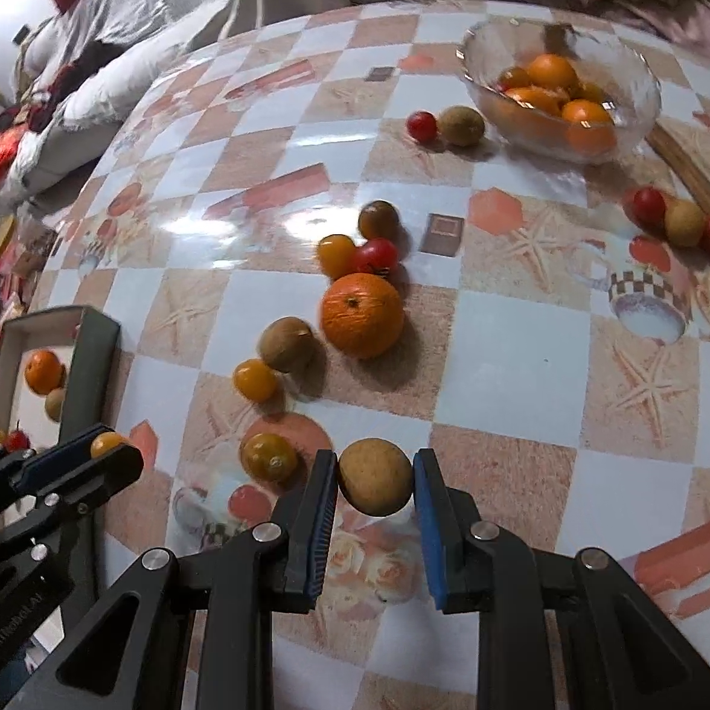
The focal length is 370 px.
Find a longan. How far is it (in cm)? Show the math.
Position in the image: (375, 485)
Endpoints: (375, 438), (375, 517)
Apparent size = 517 - 438 = 79 px
Physical size: about 2.5 cm
Depth = focal length * physical size / apparent size = 370 * 2.5 / 79 = 11.7 cm
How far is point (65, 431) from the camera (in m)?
0.176
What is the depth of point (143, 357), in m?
0.211
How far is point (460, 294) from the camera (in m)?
0.170
